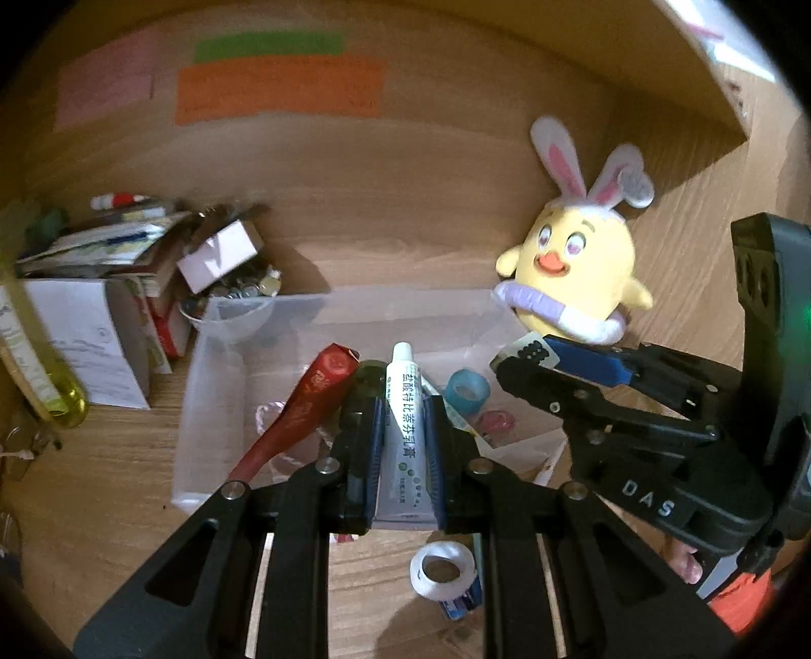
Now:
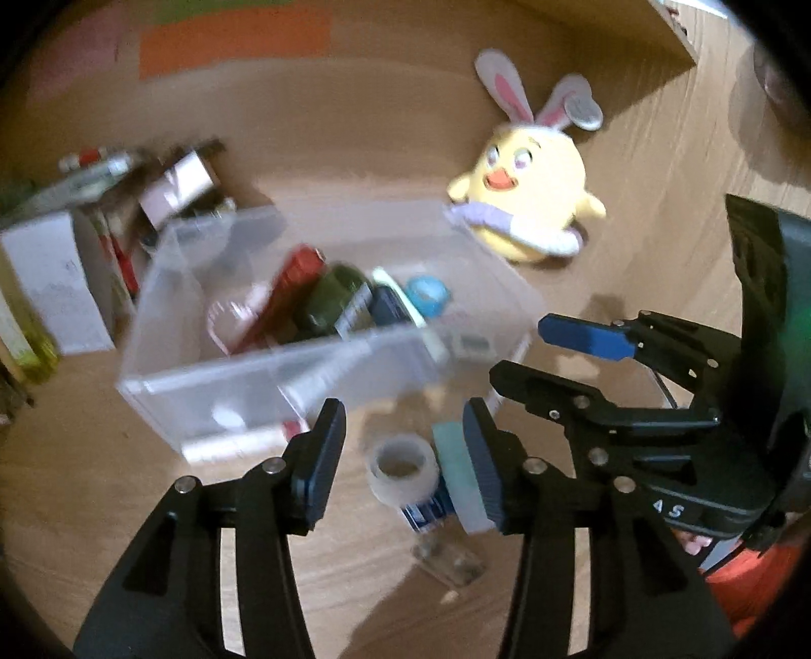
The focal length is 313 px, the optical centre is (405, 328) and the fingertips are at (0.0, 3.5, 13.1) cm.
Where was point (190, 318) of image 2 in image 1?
[232, 395]
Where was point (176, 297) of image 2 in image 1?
[220, 377]
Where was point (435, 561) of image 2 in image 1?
[462, 644]
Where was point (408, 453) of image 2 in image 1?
[450, 557]
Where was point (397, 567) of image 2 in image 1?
[428, 647]
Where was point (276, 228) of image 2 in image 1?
[319, 307]
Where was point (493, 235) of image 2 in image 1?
[540, 322]
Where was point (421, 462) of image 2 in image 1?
[462, 569]
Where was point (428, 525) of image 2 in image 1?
[459, 615]
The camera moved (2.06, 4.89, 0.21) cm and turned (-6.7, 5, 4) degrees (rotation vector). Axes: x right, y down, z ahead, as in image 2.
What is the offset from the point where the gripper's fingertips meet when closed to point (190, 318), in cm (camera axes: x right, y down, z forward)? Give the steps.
Same point in image 1: (232, 395)
Lens distortion: too large to triangulate
Depth ≈ 21.2 cm
Right of the camera ≈ -17.6 cm
Down from the camera ≈ -0.8 cm
From the fingertips = (right, down, depth) - fingertips = (-17.6, -0.8, 21.2) - (0.0, 3.5, 13.1) = (-17.6, -4.3, 8.1) cm
Between the fingers? no
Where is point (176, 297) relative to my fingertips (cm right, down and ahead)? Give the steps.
Same point in image 1: (220, 377)
Lens distortion: too large to triangulate
Depth ≈ 19.1 cm
Right of the camera ≈ -17.5 cm
Down from the camera ≈ -2.4 cm
From the fingertips = (right, down, depth) - fingertips = (-17.5, -2.4, 19.1) - (0.0, 3.5, 13.1) = (-17.5, -5.9, 6.0) cm
Between the fingers? no
